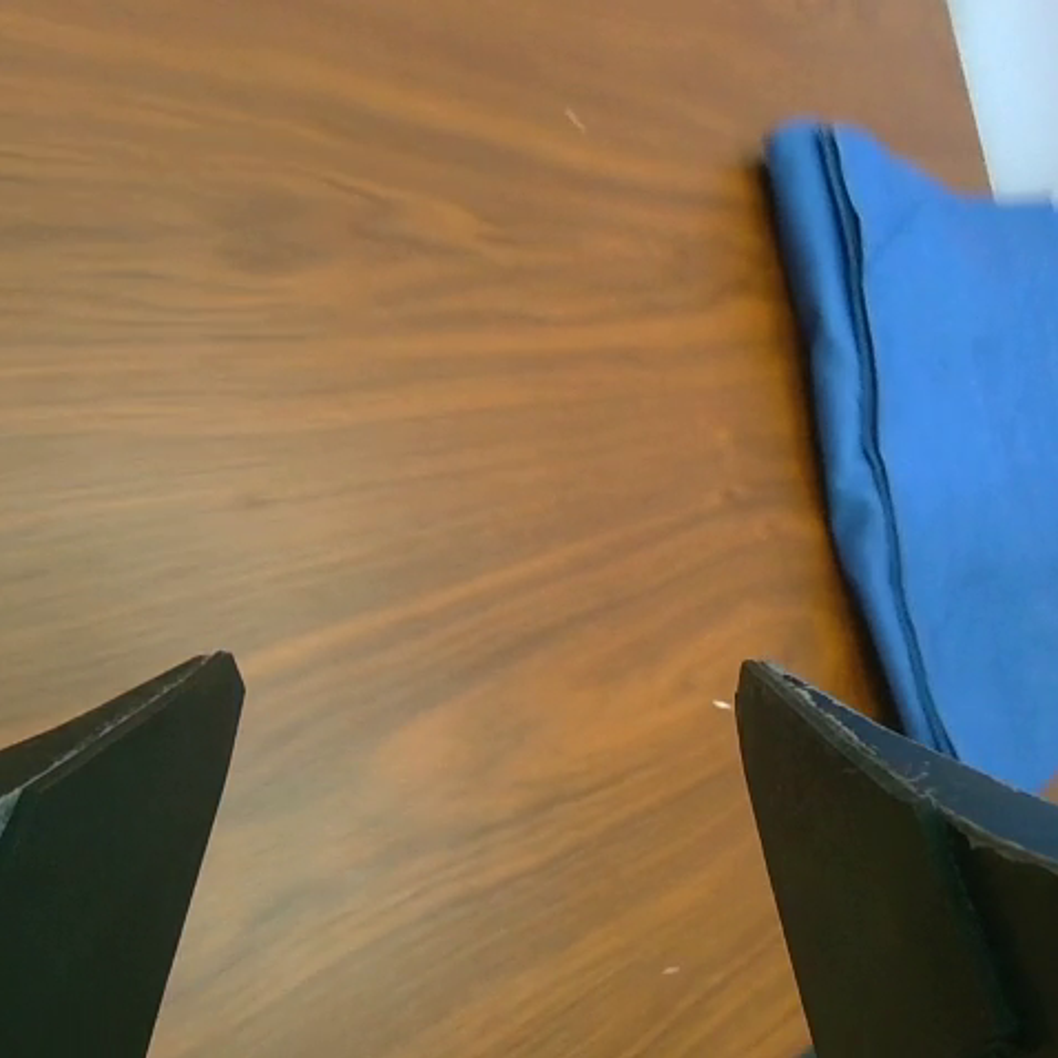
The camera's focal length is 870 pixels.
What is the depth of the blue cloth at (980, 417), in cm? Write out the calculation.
Real size ≈ 34.0 cm
Opposite edges: (939, 185), (1046, 782)
Size in the image = √((1046 − 939)² + (782 − 185)²) = 607 px
Depth = focal length × real size / size in the image = 870 × 34.0 / 607 = 48.7 cm
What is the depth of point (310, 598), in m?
0.268
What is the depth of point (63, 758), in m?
0.097
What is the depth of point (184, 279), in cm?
25.8
